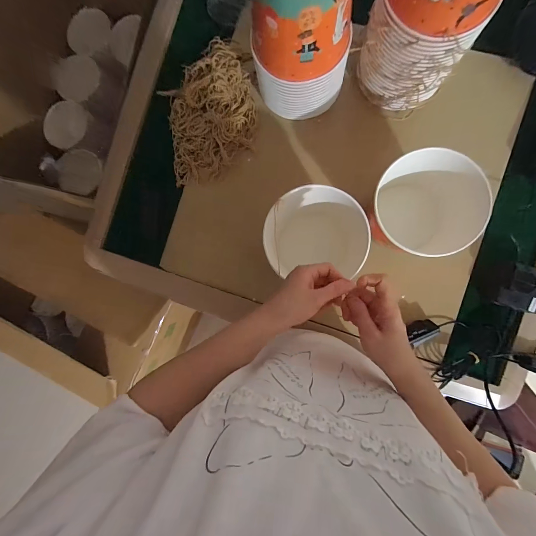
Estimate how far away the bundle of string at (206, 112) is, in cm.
57.6
